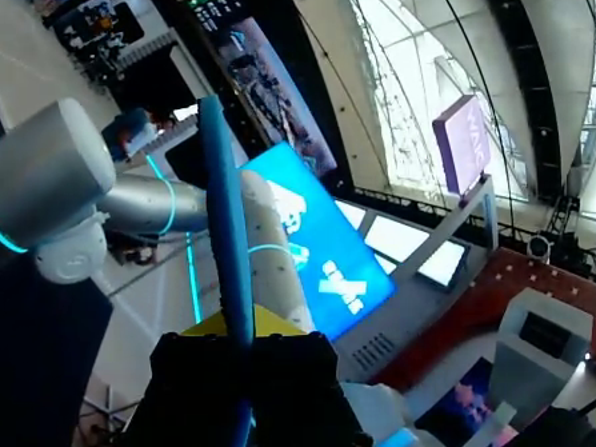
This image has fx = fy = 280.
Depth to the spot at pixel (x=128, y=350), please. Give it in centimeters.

About 186.6 cm.

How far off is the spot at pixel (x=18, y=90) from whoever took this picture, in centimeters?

About 165.4 cm.

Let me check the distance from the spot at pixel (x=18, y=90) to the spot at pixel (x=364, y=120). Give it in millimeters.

About 6191 mm.

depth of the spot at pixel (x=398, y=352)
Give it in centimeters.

About 229.8 cm.

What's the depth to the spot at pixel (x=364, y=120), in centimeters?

About 579.5 cm.

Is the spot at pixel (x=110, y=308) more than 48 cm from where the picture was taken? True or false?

True.

